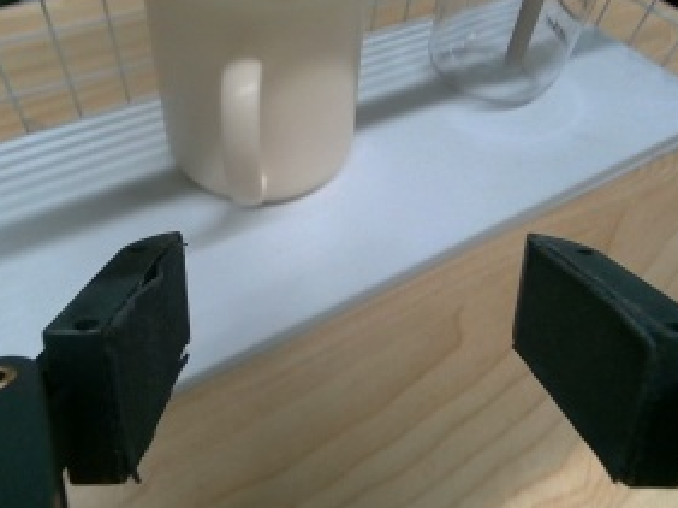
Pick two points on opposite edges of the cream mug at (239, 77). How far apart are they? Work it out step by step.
Physical size ~ 7.5 cm
Endpoints: (157, 77), (357, 77)
Apparent size = 357 - 157 = 200 px
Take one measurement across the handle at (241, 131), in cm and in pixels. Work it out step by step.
Physical size ~ 4.8 cm
Endpoints: (239, 61), (245, 206)
Apparent size = sqrt((245 - 239)**2 + (206 - 61)**2) = 145 px
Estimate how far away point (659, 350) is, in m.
0.066
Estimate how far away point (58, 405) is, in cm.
6.8
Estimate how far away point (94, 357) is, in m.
0.068
